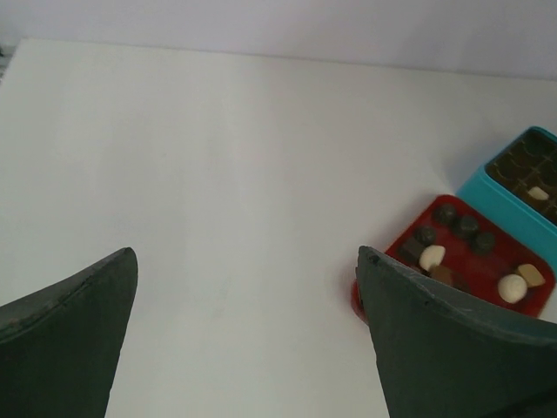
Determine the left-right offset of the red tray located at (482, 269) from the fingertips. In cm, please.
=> right 28.9
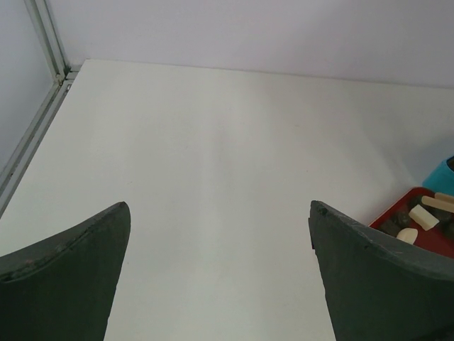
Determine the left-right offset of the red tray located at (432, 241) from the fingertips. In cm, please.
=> right 31.0
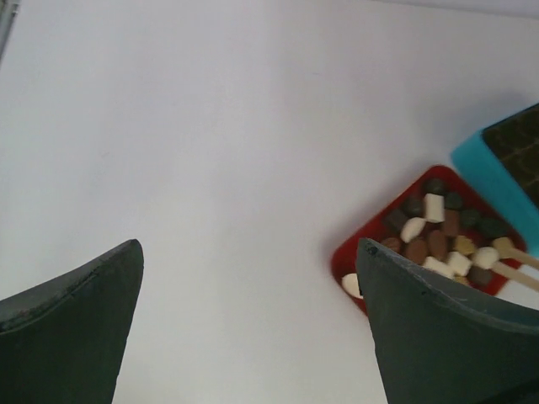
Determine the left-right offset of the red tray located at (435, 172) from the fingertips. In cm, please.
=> right 25.5
